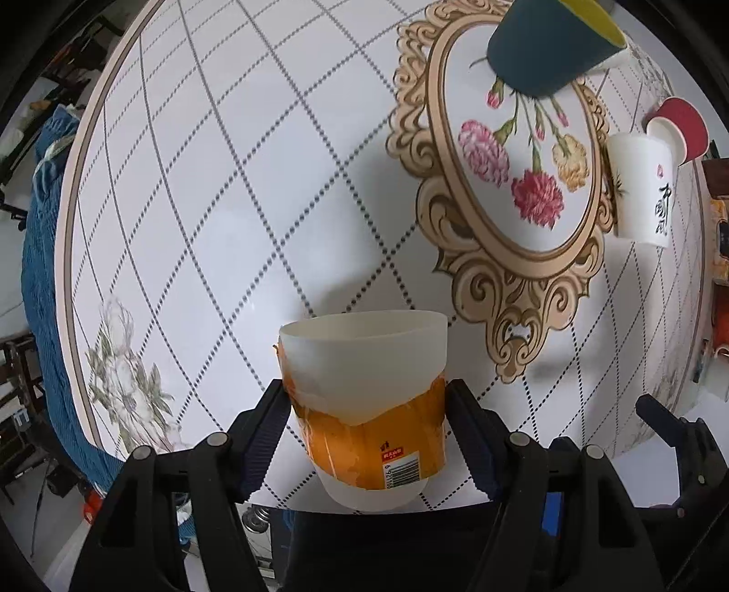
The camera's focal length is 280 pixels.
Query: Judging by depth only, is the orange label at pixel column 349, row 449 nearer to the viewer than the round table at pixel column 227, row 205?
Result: Yes
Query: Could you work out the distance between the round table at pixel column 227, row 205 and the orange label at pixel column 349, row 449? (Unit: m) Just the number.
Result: 0.165
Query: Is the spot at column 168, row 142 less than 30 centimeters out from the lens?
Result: Yes
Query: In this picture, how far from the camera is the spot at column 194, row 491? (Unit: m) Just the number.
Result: 0.048
